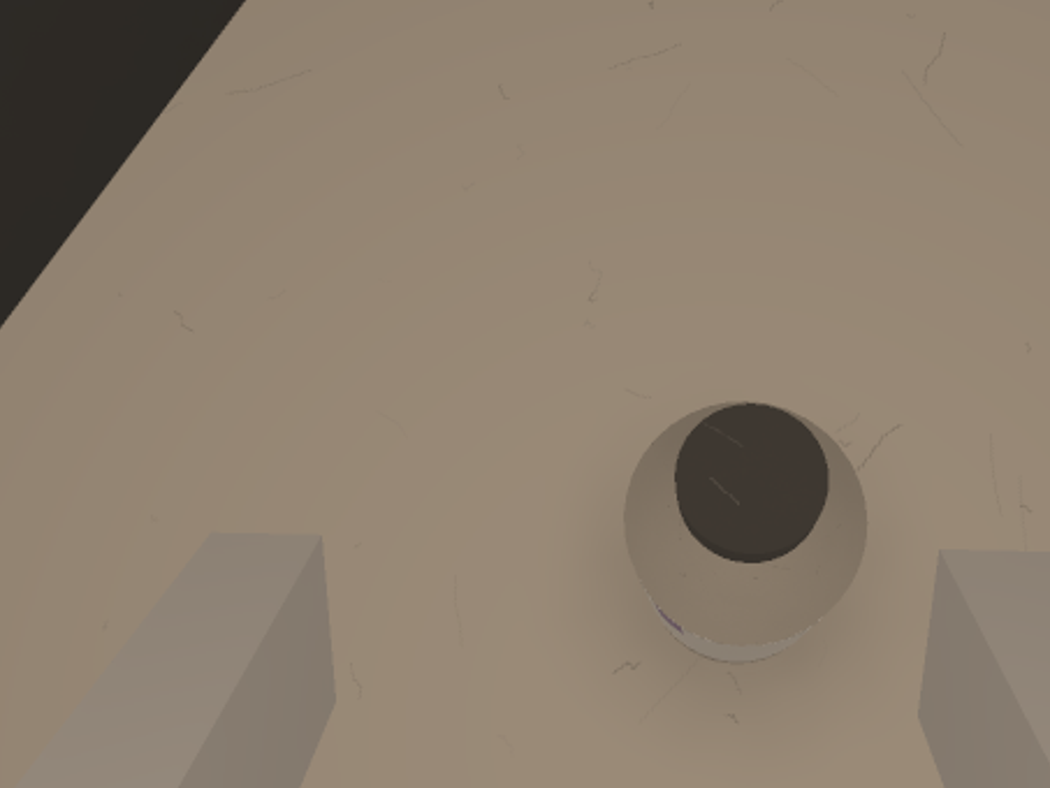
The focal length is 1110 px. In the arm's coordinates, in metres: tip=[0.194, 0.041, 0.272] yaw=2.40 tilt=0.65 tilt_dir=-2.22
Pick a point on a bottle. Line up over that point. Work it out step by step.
Bottle: pixel (747, 517)
Spot straight below the gripper: (683, 688)
Gap right in the picture ~ 0.016 m
Gap up in the picture ~ 0.028 m
Picture right, in the arm's axes = (cos(yaw), sin(yaw)) = (cos(2.40), sin(2.40)) = (-0.737, 0.675)
Picture up, in the arm's axes = (-sin(yaw), cos(yaw)) = (-0.675, -0.737)
Move = gap right * picture right + gap up * picture up = 0.016 * (-0.737, 0.675) + 0.028 * (-0.675, -0.737) = (-0.031, -0.010) m
Goal = tip + move = (0.194, 0.041) + (-0.031, -0.010) = (0.163, 0.031) m
Distance to move = sqrt((-0.031)**2 + (-0.010)**2) = 0.033 m
Lined up already (within 0.02 m)? 0.033 >= 0.02, so no
